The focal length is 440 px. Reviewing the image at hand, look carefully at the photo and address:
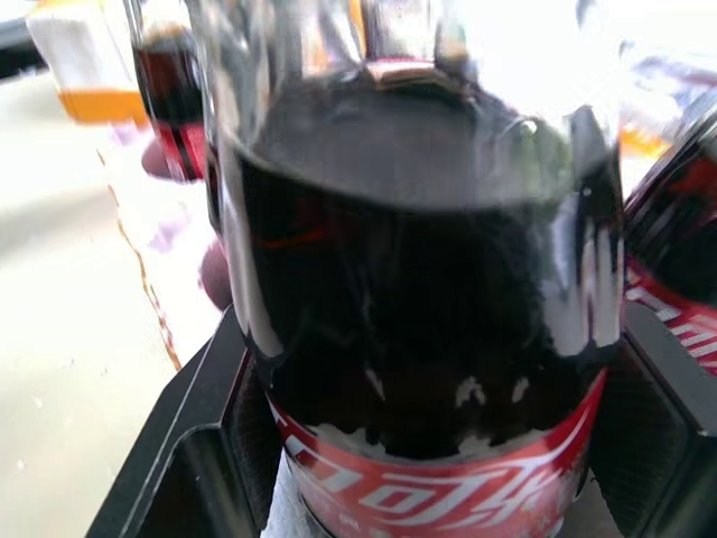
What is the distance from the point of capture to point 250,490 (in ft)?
0.204

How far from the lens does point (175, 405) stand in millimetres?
60

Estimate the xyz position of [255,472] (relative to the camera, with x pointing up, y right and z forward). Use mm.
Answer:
(-30, -14, 64)

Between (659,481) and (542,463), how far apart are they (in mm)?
17

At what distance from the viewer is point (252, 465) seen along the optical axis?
63 millimetres

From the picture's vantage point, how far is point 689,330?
8.6cm

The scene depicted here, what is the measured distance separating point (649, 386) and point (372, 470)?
3.9 cm

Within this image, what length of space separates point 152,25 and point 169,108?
0.030 meters

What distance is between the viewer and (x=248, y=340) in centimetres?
6.5

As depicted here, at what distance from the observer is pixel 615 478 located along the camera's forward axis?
0.064m

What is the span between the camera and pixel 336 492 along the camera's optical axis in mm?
60

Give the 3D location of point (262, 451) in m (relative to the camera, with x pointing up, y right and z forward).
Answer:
(-0.027, -0.013, 0.066)

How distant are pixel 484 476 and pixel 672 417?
0.025m

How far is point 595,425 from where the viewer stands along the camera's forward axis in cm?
6.8

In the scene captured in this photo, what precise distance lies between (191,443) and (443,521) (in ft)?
0.112

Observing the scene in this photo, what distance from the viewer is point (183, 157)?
18.8 centimetres

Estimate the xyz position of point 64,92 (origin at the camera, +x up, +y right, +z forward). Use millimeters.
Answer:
(163, -267, 405)

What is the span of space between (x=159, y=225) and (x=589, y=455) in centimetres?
15.3
